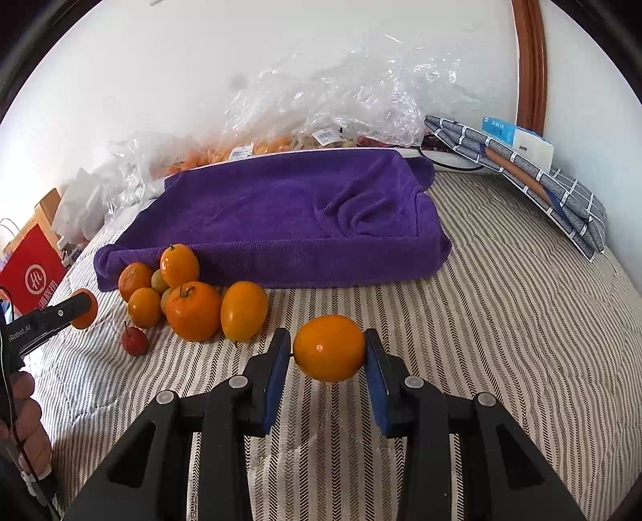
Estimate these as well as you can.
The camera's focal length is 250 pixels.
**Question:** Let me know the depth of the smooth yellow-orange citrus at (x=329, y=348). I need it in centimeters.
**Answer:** 9.7 centimeters

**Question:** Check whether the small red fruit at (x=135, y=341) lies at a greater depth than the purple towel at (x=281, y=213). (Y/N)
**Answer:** N

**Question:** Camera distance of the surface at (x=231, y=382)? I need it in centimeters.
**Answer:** 7.2 centimeters

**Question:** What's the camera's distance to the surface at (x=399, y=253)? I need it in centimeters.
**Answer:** 16.0 centimeters

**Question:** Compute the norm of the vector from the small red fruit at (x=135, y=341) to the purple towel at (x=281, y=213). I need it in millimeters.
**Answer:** 188 millimeters

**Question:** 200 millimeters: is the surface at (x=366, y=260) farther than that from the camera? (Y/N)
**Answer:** N

